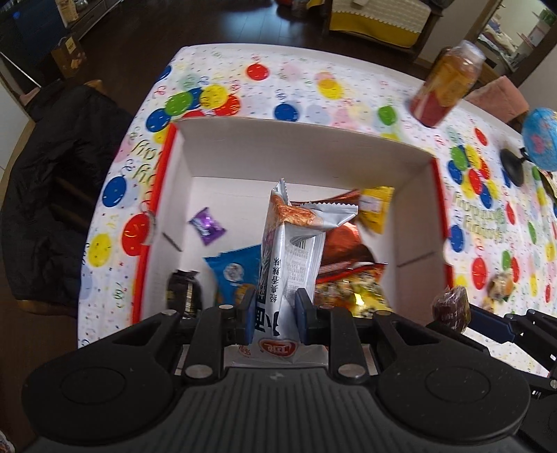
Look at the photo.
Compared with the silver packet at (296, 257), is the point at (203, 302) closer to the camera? no
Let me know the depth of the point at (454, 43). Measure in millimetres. 1302 mm
